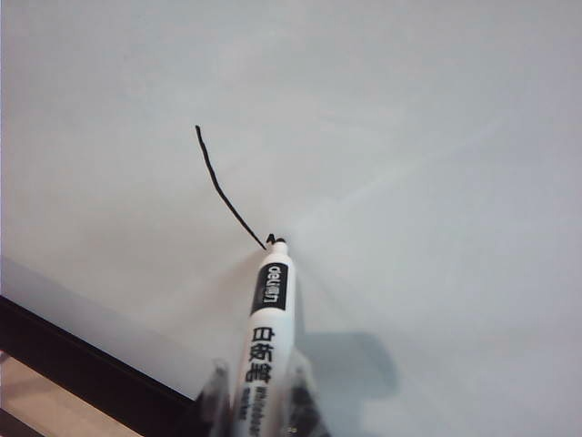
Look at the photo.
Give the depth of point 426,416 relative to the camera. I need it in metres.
0.200 metres
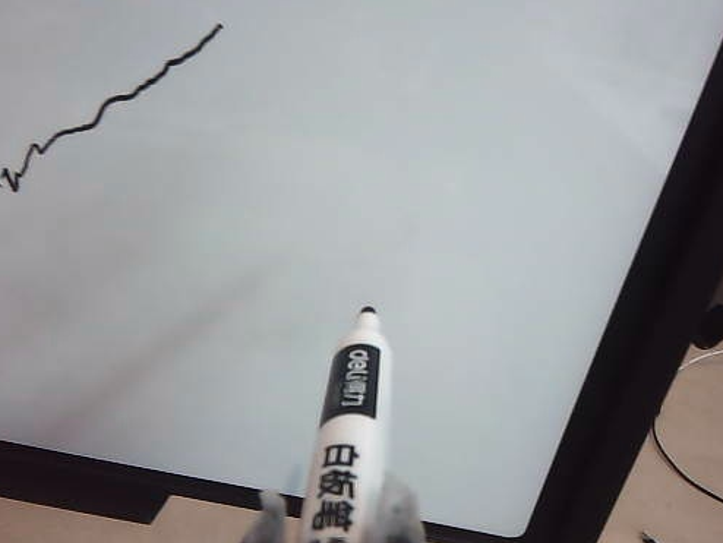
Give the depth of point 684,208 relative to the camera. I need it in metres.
0.287 metres
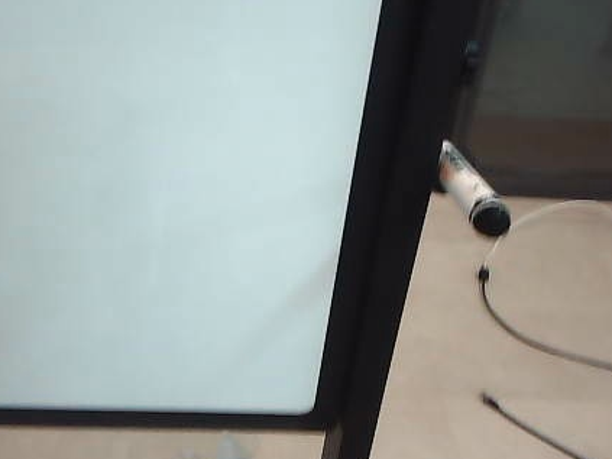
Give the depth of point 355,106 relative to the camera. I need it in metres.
0.302 metres
